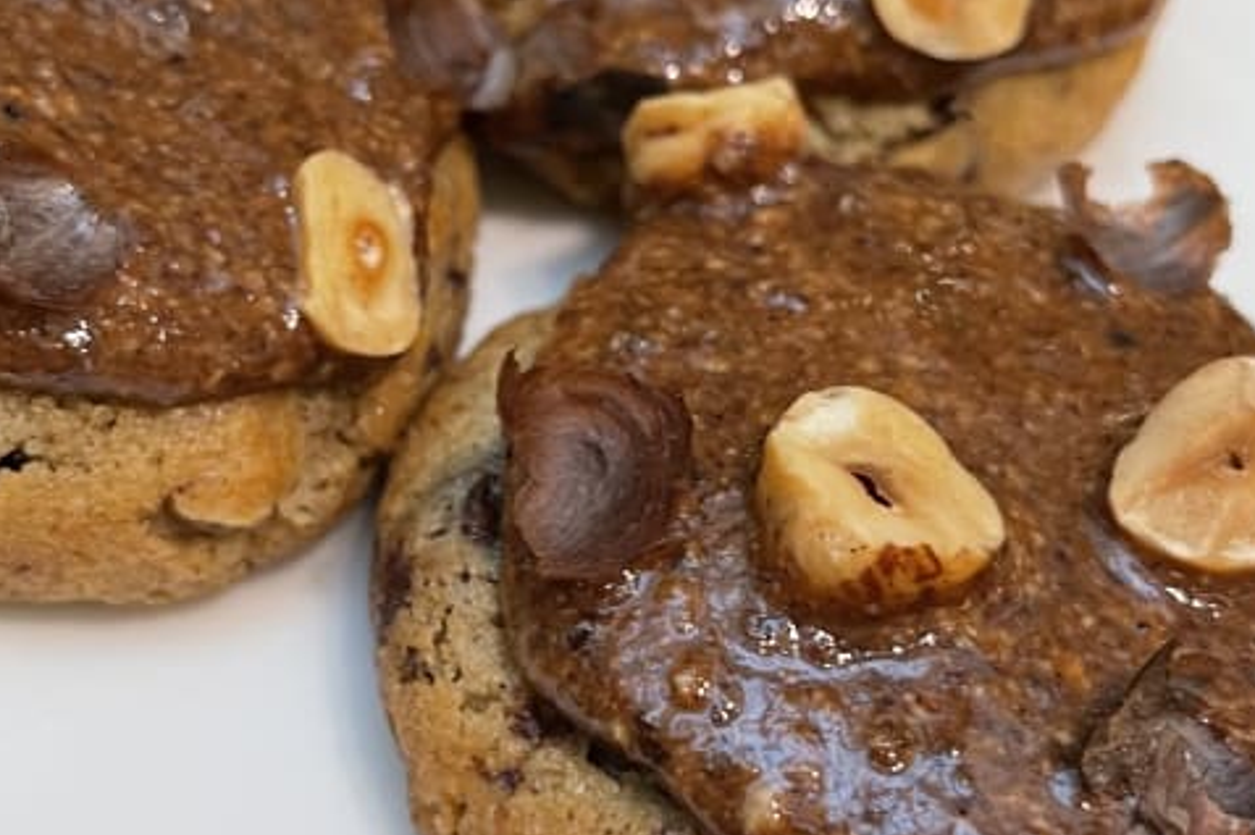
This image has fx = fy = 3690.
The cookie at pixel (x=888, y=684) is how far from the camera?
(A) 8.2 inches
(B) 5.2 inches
A
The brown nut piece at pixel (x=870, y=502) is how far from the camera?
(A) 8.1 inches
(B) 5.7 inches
A
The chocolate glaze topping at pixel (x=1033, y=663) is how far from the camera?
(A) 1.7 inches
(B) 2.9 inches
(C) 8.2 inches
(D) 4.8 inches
C
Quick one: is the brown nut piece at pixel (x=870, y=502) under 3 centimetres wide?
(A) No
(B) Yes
B
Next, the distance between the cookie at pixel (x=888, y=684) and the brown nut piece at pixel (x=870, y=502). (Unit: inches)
0.4 inches
